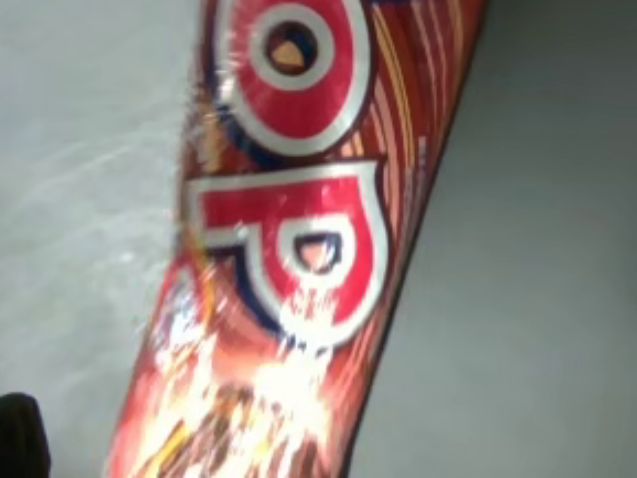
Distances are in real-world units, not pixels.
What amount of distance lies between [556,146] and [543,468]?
0.223ft

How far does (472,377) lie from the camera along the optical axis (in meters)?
0.143

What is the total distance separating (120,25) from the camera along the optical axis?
0.411 ft

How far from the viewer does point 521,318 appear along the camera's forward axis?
5.42 inches

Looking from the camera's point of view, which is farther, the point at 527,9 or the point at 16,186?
the point at 16,186

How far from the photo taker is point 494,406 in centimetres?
14.5

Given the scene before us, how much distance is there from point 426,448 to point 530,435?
0.021 meters

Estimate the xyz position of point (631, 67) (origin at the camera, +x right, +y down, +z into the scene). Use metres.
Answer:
(0.055, -0.030, 0.119)

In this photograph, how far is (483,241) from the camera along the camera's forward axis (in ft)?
0.437

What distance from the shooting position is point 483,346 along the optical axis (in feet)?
0.462

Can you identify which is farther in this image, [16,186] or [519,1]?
[16,186]

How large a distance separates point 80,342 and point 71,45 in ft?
0.195

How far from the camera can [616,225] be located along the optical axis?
0.129m

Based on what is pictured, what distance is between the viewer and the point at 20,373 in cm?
15.4

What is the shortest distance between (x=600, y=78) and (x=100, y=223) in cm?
9.6

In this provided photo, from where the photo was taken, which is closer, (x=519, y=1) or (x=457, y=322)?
(x=519, y=1)

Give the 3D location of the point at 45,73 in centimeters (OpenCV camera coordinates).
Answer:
(-4.9, -3.0, 13.0)

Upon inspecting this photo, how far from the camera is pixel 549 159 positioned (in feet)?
0.414

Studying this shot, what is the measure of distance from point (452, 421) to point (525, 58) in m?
0.074

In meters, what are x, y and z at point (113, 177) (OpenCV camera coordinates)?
(-0.038, -0.012, 0.136)
